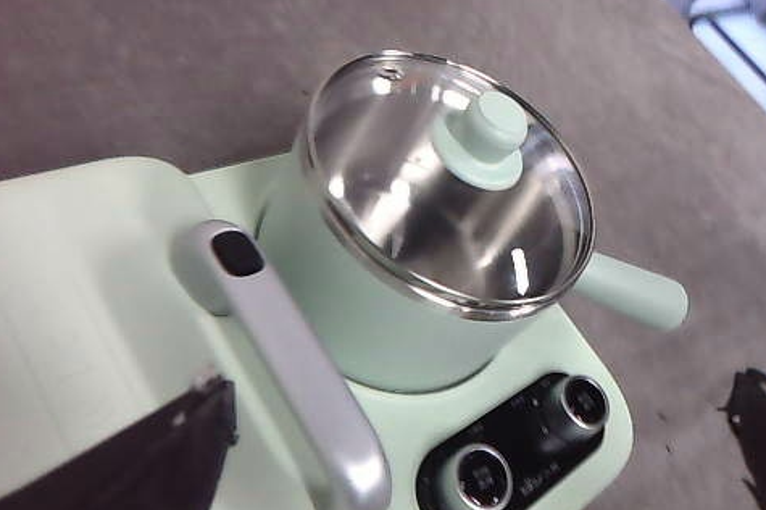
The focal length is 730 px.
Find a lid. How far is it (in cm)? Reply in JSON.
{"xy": [452, 188], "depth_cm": 33.3}
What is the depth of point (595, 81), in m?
0.772
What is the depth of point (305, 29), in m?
0.595
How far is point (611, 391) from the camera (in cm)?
44.3
